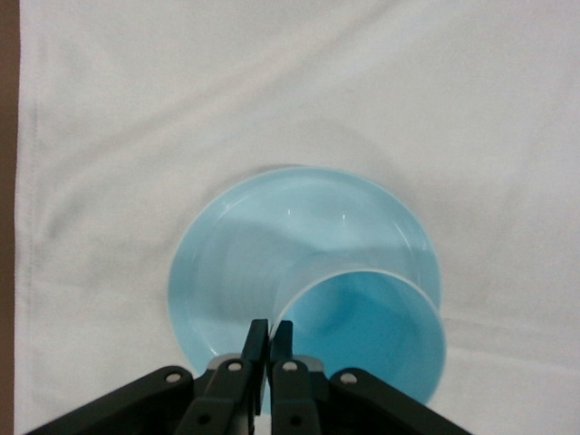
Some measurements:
[request] What's the range from the camera to point column 125, row 327?
(A) 5.9 centimetres
(B) 9.7 centimetres
(C) 15.8 centimetres
(D) 25.8 centimetres
[reply] D
[request] What's the range from the camera to point column 266, row 363?
(A) 14.1 centimetres
(B) 4.7 centimetres
(C) 2.7 centimetres
(D) 8.1 centimetres
[reply] A
[request] What's the range from the camera to point column 95, row 159?
(A) 22.9 centimetres
(B) 48.5 centimetres
[reply] A
[request] What's the range from the camera to point column 233, row 128?
(A) 9.3 centimetres
(B) 14.5 centimetres
(C) 22.7 centimetres
[reply] C
